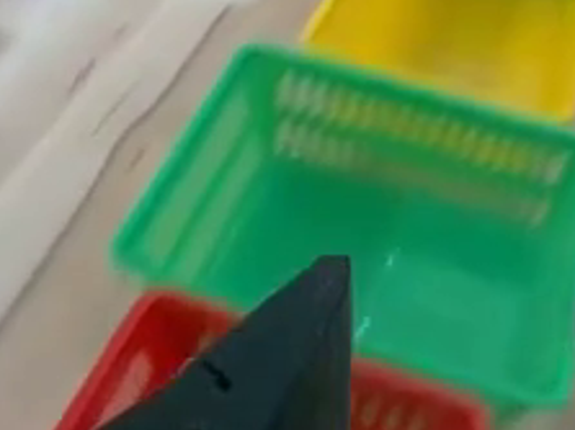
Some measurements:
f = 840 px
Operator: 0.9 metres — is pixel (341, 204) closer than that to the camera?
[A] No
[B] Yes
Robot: B
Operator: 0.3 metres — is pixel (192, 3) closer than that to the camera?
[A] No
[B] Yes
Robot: A
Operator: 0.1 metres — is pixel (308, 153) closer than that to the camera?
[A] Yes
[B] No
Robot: B
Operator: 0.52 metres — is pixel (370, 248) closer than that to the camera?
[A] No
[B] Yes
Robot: B
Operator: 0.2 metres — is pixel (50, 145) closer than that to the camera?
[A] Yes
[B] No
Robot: B
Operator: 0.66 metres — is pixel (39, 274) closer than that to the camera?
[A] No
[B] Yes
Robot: B
